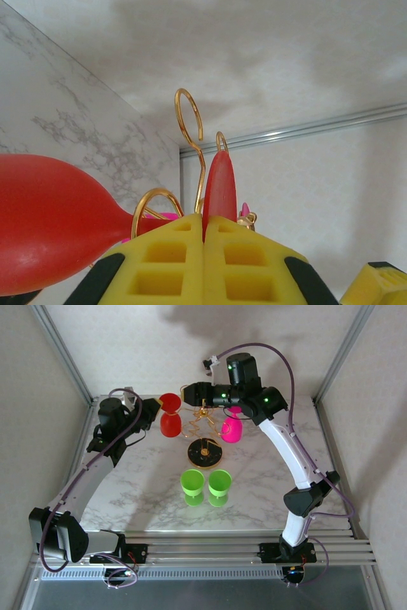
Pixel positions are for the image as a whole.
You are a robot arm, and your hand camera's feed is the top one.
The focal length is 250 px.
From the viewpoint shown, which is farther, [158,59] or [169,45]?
[158,59]

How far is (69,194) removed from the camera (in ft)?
0.427

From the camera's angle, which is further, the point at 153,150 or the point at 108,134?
the point at 153,150

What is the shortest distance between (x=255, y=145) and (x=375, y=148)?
0.364 metres

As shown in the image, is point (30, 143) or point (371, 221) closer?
point (30, 143)

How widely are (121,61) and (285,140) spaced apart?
0.590 metres

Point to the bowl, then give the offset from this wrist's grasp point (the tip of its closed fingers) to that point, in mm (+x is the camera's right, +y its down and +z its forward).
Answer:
(51,223), offset (-76, 6, 26)

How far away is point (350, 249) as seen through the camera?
2.264 ft

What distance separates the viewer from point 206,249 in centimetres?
6.7

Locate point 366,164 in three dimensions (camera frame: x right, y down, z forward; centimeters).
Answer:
(49.6, 3.9, 74.7)

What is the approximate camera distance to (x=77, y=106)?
0.493 metres

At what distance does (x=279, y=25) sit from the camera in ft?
1.475

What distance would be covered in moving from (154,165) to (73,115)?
0.304 meters

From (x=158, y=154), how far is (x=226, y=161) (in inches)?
26.83

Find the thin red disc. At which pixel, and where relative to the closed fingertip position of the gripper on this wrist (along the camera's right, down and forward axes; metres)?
(221,183), offset (0.007, -0.017, 0.007)

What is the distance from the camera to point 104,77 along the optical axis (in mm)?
565

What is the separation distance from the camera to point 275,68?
0.558 meters

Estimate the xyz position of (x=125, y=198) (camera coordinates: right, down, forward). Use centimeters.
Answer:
(-18.2, 11.0, 58.7)

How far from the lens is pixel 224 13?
16.68 inches
